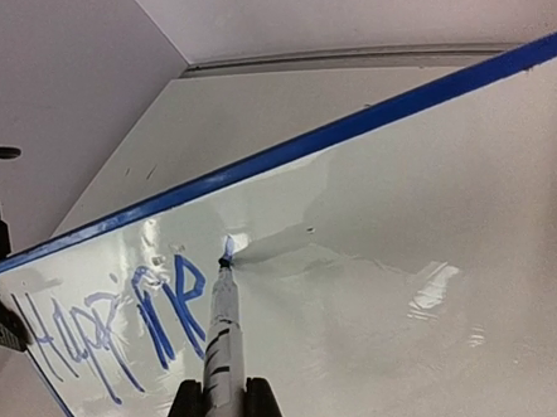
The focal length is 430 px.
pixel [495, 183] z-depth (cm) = 10.8
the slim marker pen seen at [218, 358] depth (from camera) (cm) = 10.2
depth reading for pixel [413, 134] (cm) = 10.8
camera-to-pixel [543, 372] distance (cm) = 12.8
